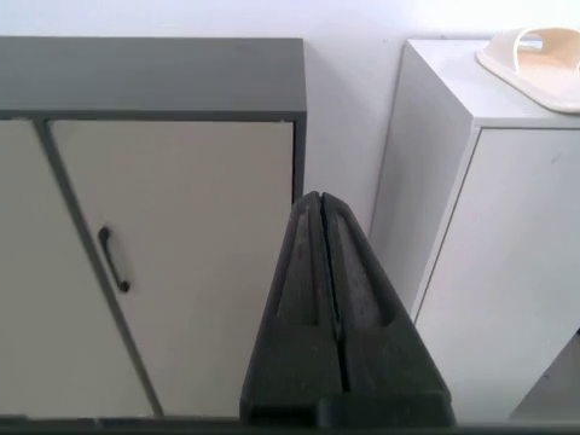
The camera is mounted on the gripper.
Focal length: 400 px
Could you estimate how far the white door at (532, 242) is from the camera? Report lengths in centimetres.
53.1 centimetres
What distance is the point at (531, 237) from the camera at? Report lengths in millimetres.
524 millimetres
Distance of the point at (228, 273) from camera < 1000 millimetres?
yes
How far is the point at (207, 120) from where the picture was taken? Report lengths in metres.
0.425 metres
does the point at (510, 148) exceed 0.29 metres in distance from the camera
yes
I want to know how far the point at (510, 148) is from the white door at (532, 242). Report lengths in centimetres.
16.5 centimetres
